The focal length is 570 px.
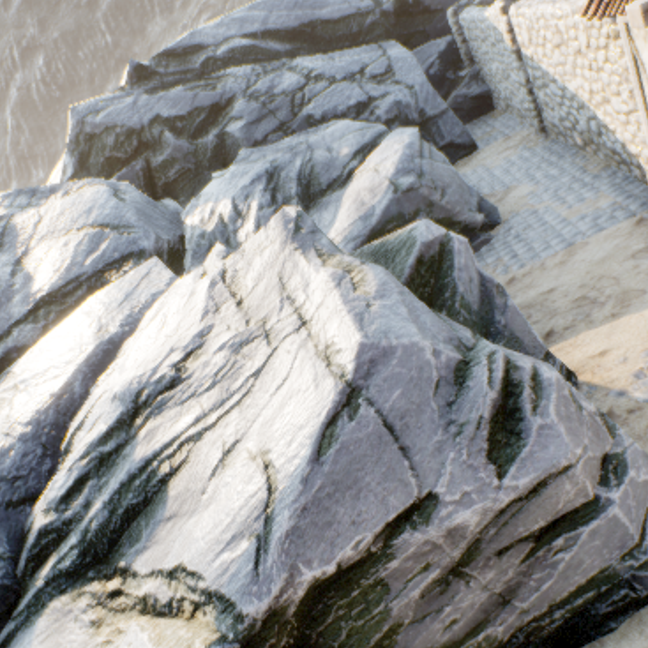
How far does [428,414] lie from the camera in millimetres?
3743

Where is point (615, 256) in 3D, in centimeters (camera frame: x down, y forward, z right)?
(-93, 909, 428)

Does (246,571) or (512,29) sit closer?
(246,571)

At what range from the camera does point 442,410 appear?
12.4 feet

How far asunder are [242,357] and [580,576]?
3.12 metres

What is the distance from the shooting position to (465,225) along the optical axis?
1153 cm

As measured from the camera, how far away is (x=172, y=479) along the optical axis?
15.2 ft

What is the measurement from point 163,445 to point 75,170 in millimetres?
18124

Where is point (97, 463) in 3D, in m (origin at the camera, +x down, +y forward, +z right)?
(1.38, 5.26, -2.24)

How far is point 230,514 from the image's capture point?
376 centimetres

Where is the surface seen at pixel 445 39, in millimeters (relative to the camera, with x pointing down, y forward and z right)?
(-9330, 20773, 3918)

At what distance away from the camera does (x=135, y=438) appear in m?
5.16

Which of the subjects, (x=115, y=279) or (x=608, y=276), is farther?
(x=115, y=279)

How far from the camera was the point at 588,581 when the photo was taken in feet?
14.1

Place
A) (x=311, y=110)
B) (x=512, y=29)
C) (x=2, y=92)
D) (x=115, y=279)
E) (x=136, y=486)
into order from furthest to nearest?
(x=2, y=92)
(x=311, y=110)
(x=512, y=29)
(x=115, y=279)
(x=136, y=486)

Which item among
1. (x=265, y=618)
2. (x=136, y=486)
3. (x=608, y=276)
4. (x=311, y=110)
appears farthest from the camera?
(x=311, y=110)

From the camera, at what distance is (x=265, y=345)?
4.86 metres

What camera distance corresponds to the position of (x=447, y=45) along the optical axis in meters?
20.7

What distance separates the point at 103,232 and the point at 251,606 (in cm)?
1014

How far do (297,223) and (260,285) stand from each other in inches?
34.2

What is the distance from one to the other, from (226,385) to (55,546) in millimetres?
2466

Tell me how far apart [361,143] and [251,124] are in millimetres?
5404

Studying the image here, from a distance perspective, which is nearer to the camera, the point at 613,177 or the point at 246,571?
the point at 246,571
